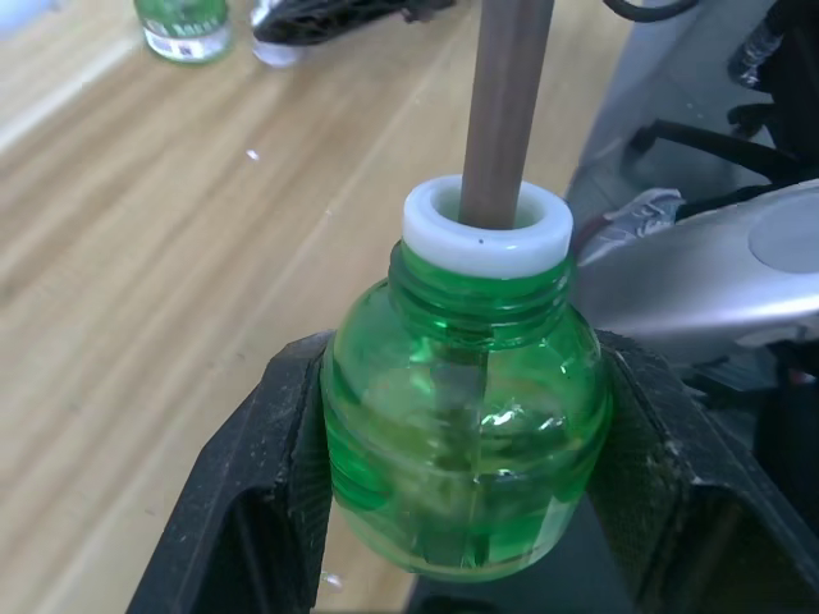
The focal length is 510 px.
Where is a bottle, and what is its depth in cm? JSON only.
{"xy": [467, 395], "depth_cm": 6.4}
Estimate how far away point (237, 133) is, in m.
0.238
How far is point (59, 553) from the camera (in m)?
0.151
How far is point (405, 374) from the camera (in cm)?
6.6
